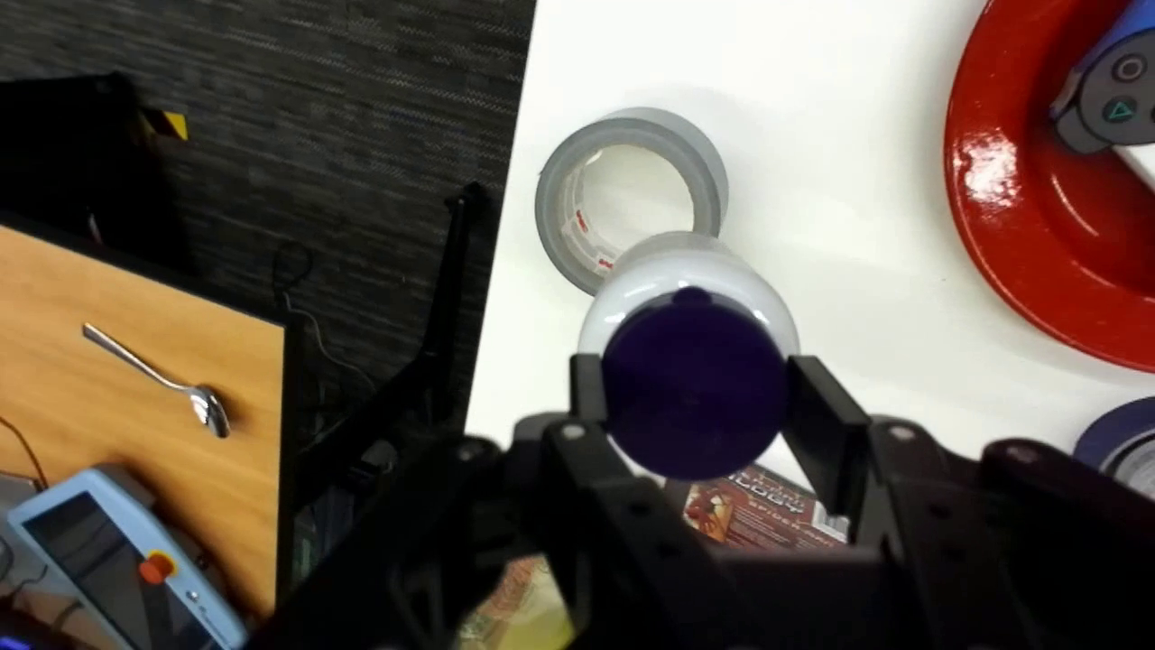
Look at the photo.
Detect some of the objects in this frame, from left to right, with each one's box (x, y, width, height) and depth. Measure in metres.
1. metal spoon: [82, 323, 147, 116], 0.624 m
2. gray duct tape roll: [536, 107, 192, 187], 0.389 m
3. red plate: [944, 0, 211, 372], 0.335 m
4. game controller: [1050, 0, 105, 154], 0.281 m
5. dark blue tape roll: [1074, 397, 81, 73], 0.362 m

